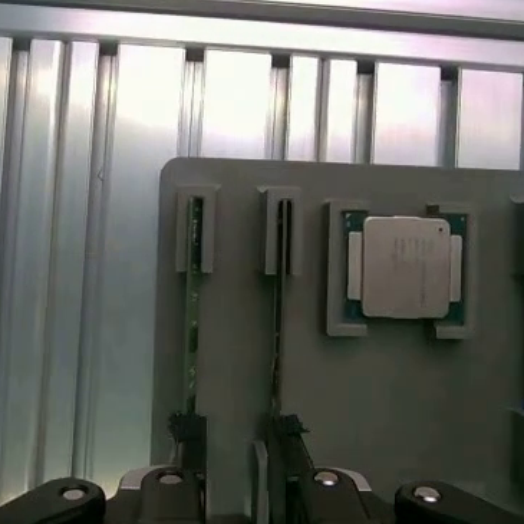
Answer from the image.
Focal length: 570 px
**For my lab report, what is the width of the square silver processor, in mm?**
38

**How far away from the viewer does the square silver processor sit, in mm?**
238

